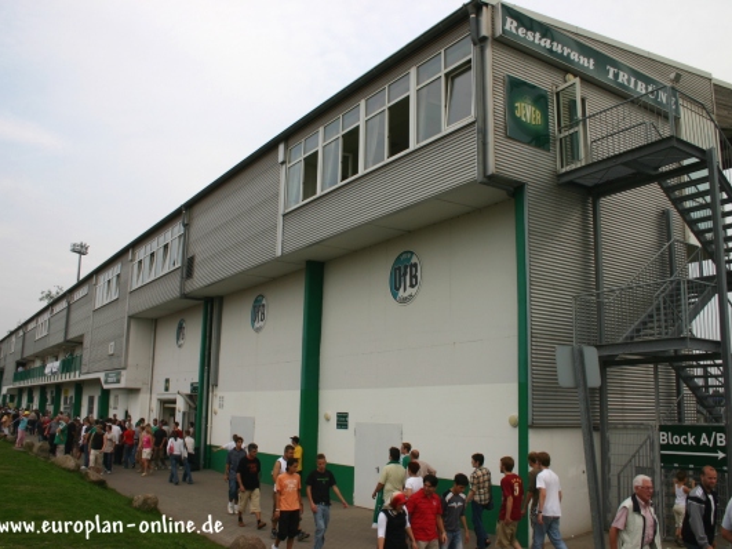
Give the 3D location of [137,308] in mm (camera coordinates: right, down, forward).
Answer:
(-10504, 1550, 31588)

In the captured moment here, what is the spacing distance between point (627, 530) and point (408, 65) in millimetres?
11200

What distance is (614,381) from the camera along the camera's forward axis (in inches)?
543

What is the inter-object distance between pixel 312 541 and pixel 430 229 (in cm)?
717

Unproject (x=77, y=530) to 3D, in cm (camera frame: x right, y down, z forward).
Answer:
(-484, 429, 1156)

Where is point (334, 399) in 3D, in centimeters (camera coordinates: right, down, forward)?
(-86, 336, 1855)

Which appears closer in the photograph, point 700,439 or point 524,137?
point 700,439

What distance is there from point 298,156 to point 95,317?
2449cm

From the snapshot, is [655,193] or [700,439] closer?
[700,439]

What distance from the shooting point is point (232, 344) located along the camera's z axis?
24677mm

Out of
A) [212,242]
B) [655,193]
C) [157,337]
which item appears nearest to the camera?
[655,193]

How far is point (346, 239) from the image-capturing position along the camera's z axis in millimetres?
17266

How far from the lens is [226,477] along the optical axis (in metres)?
16.1

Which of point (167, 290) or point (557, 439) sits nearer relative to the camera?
point (557, 439)

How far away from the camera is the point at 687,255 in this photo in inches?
638

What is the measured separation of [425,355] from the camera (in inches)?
609

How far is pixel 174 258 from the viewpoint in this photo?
27.9 metres

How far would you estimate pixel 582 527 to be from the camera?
12574 millimetres

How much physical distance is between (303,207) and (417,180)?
494cm

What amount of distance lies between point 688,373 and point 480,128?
6.76 metres

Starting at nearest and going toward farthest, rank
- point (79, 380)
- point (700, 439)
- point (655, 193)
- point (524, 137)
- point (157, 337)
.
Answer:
point (700, 439) → point (524, 137) → point (655, 193) → point (157, 337) → point (79, 380)

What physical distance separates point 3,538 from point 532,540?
8467 millimetres

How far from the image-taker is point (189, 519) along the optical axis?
14582 millimetres
